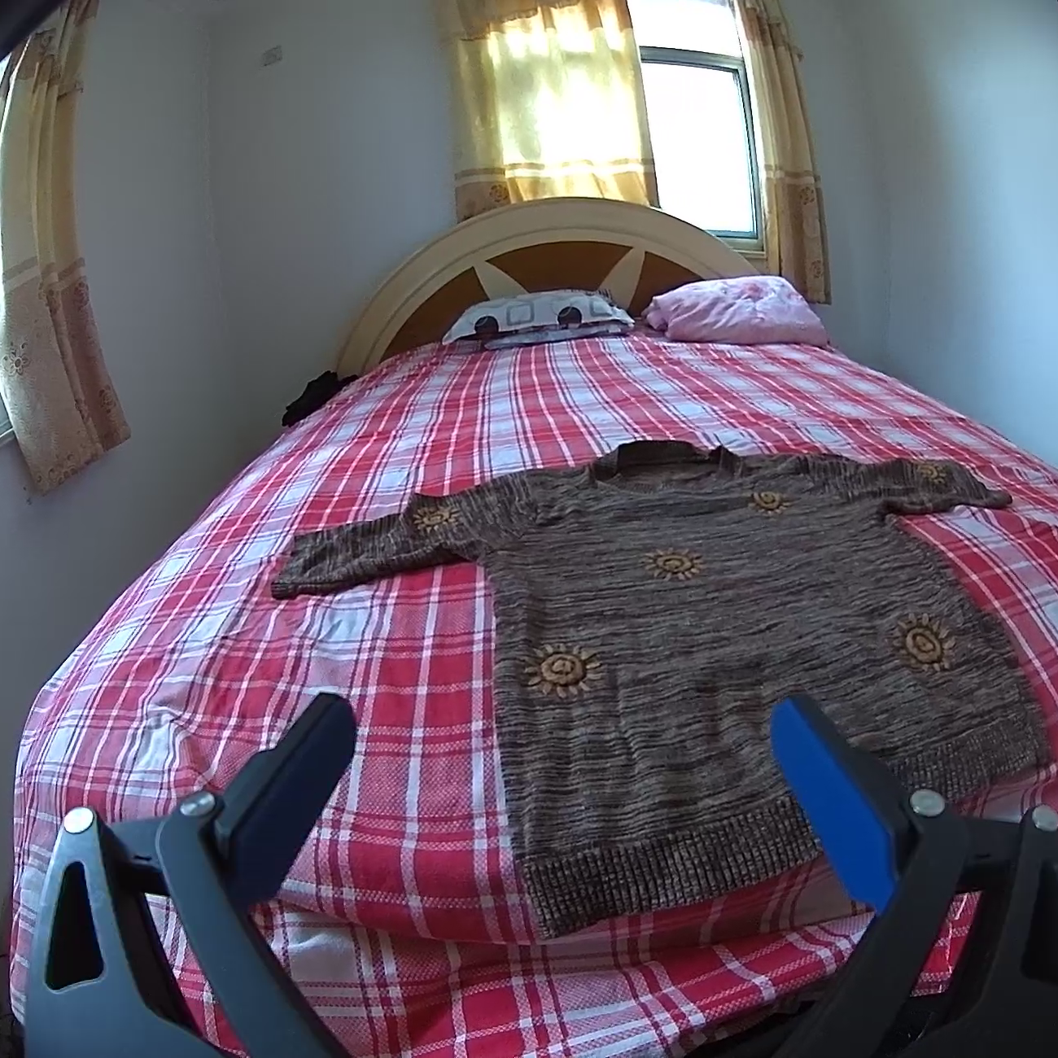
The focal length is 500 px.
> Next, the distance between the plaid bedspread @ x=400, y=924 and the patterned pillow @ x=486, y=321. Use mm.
approx. 1631 millimetres
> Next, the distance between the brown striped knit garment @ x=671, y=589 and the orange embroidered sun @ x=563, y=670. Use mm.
approx. 126 millimetres
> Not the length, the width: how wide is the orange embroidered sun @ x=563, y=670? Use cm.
approx. 5.2 centimetres
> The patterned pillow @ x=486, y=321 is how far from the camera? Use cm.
approx. 151.0 centimetres
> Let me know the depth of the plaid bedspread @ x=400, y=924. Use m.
approx. 0.217 metres
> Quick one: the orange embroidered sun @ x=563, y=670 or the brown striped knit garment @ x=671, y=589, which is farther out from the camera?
the brown striped knit garment
